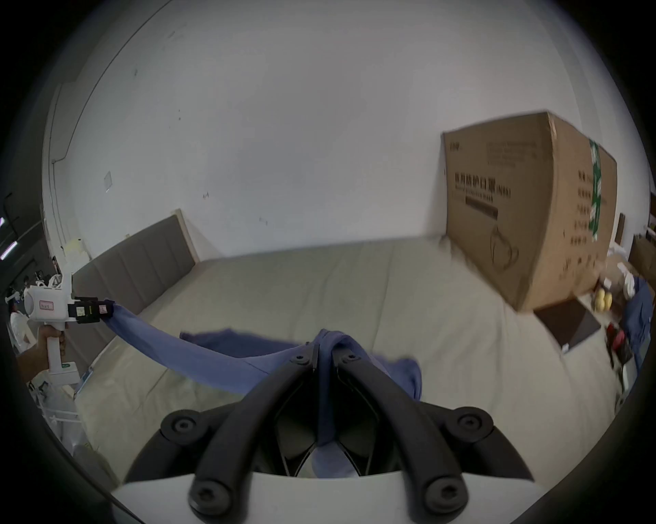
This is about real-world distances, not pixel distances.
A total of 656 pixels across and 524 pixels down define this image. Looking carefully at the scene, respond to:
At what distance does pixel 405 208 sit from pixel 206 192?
1082 millimetres

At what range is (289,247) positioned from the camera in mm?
1036

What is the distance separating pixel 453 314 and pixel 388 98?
34.59 inches

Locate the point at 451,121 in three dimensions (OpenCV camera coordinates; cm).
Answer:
(57.1, -65.4, 62.2)

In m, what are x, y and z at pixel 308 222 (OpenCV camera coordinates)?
(-0.099, -0.202, 0.957)

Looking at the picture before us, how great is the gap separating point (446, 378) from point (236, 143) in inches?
46.16

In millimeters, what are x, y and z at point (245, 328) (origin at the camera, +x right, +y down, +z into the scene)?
(-229, 180, 485)

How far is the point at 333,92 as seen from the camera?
25.24 inches

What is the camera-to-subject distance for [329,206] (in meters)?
0.906

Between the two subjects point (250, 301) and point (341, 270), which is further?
point (341, 270)

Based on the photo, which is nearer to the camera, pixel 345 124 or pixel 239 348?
pixel 239 348

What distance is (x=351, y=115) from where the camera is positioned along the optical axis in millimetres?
689

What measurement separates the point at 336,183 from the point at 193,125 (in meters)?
0.894

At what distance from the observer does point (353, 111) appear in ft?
2.230

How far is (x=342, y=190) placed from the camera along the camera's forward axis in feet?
2.835

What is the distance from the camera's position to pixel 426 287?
51.1cm

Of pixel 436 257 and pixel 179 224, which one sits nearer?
pixel 436 257

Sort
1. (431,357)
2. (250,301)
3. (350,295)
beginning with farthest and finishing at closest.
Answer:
1. (250,301)
2. (350,295)
3. (431,357)

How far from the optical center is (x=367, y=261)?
71.0 cm

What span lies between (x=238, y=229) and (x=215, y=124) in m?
0.610

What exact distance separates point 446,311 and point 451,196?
52.8 centimetres

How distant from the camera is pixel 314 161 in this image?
0.810 metres

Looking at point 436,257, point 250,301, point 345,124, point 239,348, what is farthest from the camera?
point 345,124
